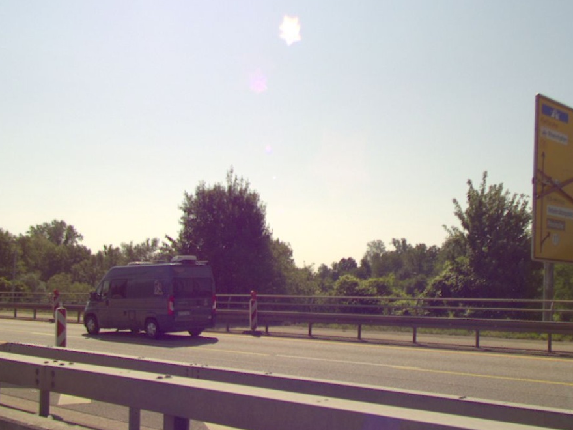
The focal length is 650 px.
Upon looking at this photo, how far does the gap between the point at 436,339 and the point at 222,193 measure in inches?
561

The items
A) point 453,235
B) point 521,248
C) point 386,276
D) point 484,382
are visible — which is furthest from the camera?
point 386,276

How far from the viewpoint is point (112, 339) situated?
21818 millimetres

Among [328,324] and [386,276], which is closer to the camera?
[328,324]

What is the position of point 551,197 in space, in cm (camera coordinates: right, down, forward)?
(848, -54, 2090)

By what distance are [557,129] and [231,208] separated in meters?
16.2

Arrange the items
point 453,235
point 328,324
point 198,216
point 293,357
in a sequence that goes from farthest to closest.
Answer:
point 198,216, point 453,235, point 328,324, point 293,357

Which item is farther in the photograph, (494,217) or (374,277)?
(374,277)

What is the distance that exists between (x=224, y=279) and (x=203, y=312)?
53.2 inches

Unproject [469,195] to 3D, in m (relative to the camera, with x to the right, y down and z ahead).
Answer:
(7.30, -0.73, 26.09)

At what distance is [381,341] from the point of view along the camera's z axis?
2015 centimetres

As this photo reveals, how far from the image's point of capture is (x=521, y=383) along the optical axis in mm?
11893

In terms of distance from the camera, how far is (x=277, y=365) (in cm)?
1453

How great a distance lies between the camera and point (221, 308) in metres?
20.6

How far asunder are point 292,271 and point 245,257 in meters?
2.44

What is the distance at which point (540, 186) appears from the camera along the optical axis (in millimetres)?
20459

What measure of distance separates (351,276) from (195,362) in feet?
48.1

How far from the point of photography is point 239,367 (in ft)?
47.3

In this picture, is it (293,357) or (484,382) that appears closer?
(484,382)

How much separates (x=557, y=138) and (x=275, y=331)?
11.8 m

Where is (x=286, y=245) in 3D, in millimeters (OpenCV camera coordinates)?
(7, 1409, 30263)

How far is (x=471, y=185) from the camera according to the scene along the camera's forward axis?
1058 inches

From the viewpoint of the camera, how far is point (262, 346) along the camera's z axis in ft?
62.9
